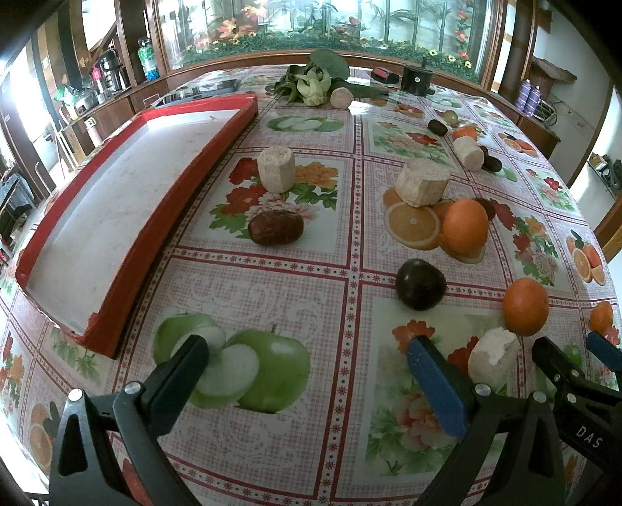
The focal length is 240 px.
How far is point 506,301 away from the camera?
10.9 centimetres

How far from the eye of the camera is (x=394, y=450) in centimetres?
8.1

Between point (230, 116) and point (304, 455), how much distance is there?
12.99 inches

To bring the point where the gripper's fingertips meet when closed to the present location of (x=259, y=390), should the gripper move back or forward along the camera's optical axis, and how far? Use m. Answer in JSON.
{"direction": "back", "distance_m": 0.032}

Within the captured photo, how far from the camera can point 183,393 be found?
0.253 feet

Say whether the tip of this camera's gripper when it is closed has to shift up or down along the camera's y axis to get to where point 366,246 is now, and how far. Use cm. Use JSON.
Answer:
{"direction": "up", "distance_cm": 4.8}

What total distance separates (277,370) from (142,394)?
0.06 metres

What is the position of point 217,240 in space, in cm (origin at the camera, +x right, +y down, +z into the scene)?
(-5.8, -1.8, 14.4)

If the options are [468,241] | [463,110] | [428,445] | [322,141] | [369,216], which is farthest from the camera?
[463,110]

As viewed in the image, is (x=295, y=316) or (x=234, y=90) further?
(x=234, y=90)

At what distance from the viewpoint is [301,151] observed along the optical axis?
7.73 inches

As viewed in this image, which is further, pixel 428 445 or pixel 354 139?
pixel 354 139

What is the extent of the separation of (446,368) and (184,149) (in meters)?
0.28

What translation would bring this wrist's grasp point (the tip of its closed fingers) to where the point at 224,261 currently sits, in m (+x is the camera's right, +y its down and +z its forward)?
(-0.049, -0.039, 0.005)

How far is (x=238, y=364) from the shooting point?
0.10m

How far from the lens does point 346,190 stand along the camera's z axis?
168mm

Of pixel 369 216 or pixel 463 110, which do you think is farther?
pixel 463 110

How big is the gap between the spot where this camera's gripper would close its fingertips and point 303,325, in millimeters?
16

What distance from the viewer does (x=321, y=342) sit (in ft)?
0.36

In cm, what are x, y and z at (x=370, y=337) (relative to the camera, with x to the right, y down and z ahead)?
(3.1, 3.4, 11.2)

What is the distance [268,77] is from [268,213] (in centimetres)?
43.5

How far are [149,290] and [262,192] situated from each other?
4.13 inches

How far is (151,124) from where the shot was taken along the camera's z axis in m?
0.25

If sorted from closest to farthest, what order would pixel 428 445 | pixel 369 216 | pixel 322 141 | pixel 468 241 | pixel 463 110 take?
pixel 428 445
pixel 468 241
pixel 369 216
pixel 322 141
pixel 463 110

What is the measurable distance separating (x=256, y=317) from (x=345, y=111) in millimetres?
271

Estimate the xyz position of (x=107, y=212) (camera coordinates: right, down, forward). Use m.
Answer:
(-0.189, -0.053, 0.163)

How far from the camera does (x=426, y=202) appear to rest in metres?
0.15
